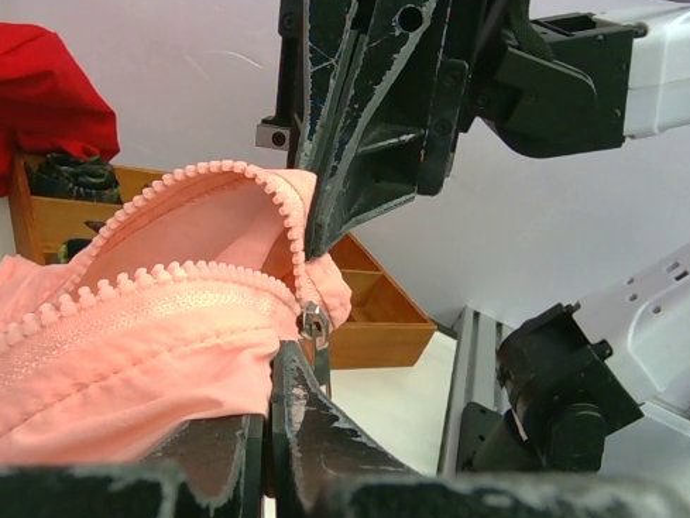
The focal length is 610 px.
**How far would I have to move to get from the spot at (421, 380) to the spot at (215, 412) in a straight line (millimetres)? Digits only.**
502

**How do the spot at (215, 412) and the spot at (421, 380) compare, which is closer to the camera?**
spot at (215, 412)

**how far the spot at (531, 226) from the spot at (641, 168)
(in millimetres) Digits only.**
122

